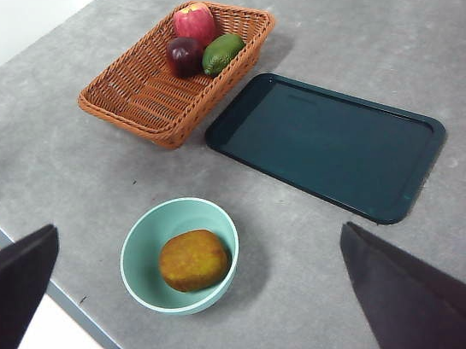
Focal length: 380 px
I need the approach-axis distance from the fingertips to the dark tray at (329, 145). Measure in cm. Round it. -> 35cm.
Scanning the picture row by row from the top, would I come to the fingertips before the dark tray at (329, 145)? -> No.
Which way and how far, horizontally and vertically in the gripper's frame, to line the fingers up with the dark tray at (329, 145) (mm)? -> Right by 163mm, then down by 106mm.
